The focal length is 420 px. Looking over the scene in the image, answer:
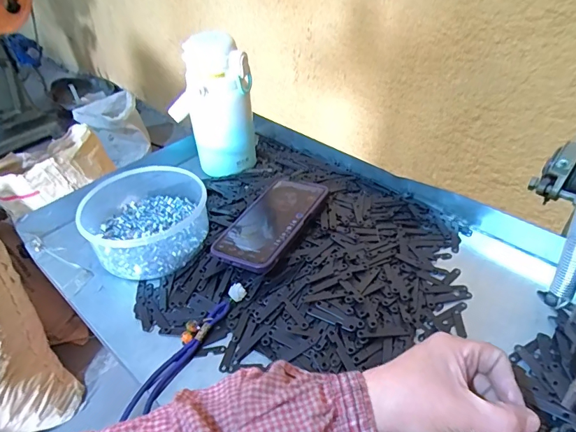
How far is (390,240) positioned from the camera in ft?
1.640

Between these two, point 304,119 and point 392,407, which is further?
point 304,119

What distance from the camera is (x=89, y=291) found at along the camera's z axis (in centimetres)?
48.8

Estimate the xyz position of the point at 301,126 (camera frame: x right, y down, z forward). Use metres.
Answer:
(0.058, -0.381, 1.765)

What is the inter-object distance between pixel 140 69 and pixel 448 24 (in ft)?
6.860

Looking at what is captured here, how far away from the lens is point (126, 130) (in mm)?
2192

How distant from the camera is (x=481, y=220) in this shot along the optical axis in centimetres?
53.5

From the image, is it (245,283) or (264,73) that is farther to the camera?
(264,73)

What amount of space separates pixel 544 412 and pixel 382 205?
0.283 meters

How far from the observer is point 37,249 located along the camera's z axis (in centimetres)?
54.2

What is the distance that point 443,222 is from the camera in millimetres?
532

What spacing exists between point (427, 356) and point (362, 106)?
4.374ft

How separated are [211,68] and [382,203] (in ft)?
0.936

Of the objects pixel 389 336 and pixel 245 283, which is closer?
pixel 389 336

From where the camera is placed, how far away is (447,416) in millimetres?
272

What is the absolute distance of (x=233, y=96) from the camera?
57.1cm

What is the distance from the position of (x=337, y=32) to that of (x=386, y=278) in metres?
1.213

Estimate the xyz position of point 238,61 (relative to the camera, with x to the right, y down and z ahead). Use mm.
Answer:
(-66, -203, 547)

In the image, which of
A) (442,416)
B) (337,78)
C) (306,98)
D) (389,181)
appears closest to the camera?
(442,416)

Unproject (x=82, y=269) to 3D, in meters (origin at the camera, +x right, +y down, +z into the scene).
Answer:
(-0.252, 0.065, 0.509)

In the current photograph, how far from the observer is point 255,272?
1.483 feet

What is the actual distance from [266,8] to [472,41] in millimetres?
862

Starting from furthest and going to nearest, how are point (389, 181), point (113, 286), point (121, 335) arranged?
1. point (389, 181)
2. point (113, 286)
3. point (121, 335)
